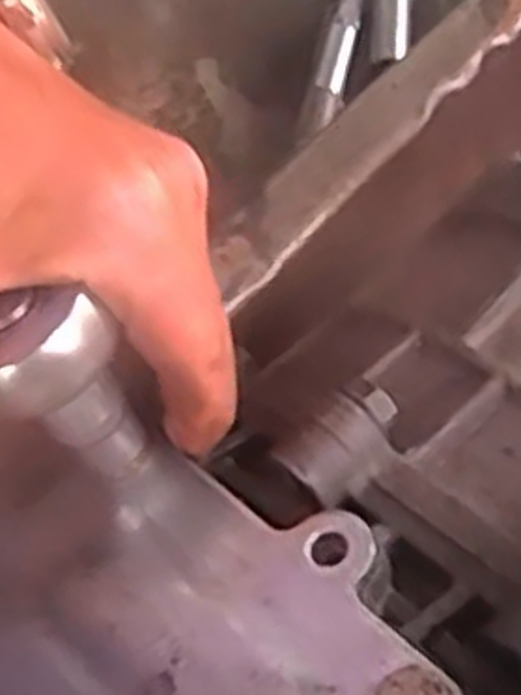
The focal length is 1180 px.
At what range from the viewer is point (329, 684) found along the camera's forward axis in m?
0.25

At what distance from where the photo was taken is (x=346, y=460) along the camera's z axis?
0.28 m

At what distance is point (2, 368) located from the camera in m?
0.25

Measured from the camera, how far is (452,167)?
0.46 metres

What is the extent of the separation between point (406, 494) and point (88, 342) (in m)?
0.09

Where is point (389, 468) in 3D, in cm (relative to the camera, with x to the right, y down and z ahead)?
(3.1, 2.9, 29.0)

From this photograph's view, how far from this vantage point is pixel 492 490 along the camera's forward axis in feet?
0.95

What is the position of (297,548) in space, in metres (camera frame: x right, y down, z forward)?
(0.008, 0.046, 0.269)

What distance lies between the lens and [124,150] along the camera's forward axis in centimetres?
25.2

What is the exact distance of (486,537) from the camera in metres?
0.27

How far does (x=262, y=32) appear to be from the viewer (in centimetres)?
52.8

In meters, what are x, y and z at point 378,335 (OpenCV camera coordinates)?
(0.033, -0.003, 0.333)

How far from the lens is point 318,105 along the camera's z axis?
0.50 meters

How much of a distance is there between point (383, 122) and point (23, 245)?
0.579 ft
